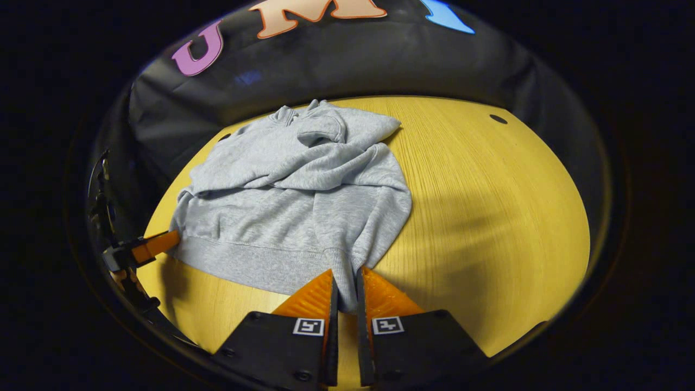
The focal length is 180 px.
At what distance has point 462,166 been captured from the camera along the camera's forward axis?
0.687ft

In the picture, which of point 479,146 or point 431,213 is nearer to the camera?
point 431,213

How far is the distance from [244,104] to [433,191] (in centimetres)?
65.2

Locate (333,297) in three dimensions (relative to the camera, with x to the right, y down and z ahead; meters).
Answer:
(-0.010, 0.072, 0.097)

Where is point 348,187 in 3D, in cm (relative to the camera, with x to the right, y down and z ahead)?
(0.1, -1.6, 20.6)

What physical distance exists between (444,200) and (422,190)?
0.030m

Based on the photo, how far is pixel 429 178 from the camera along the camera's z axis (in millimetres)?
207

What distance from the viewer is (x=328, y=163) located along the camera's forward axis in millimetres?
196

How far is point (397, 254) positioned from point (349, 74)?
1.716 ft

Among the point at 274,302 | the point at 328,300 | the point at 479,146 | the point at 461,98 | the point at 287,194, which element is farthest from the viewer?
the point at 461,98

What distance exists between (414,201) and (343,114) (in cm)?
23.7

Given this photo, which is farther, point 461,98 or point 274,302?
point 461,98

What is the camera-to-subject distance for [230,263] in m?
0.161

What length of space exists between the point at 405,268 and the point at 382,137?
206 mm

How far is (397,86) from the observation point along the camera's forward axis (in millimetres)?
402

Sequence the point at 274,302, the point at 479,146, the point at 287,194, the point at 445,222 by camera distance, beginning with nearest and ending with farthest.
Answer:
the point at 274,302 < the point at 445,222 < the point at 287,194 < the point at 479,146

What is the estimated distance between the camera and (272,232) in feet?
0.583

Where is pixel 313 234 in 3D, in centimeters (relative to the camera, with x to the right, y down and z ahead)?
(-3.6, 4.1, 17.4)

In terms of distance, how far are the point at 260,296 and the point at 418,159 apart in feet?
0.920

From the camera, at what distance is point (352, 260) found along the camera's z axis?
0.472 ft

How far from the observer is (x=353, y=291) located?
4.47 inches

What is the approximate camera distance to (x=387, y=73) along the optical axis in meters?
0.364

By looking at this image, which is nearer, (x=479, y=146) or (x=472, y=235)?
(x=472, y=235)
